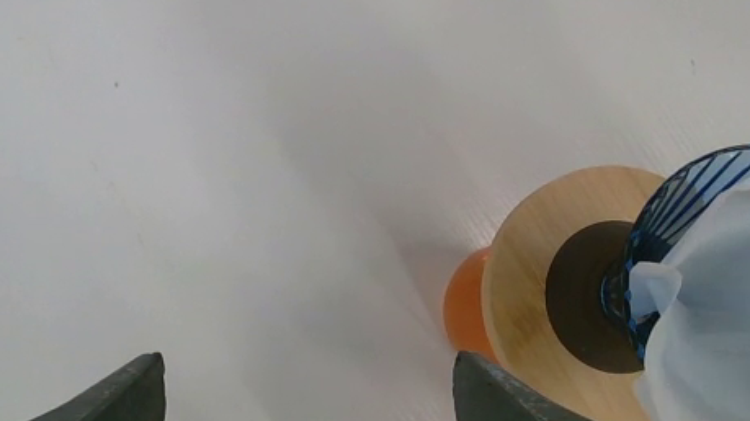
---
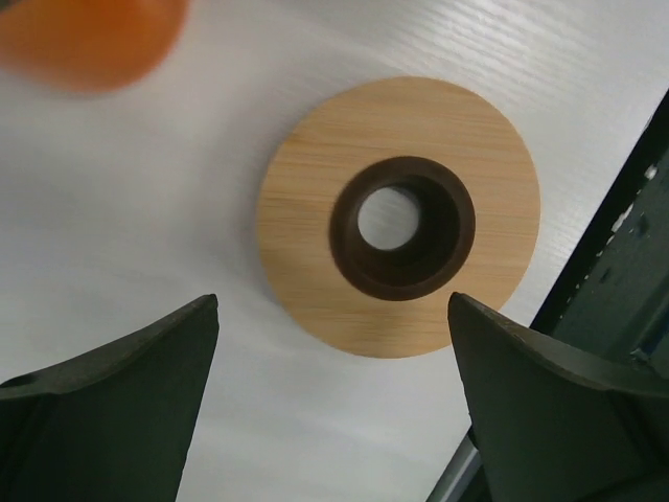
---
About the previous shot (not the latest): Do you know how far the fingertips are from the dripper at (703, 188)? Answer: 14.5 cm.
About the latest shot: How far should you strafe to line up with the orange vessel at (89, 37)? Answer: Left 9.2 cm.
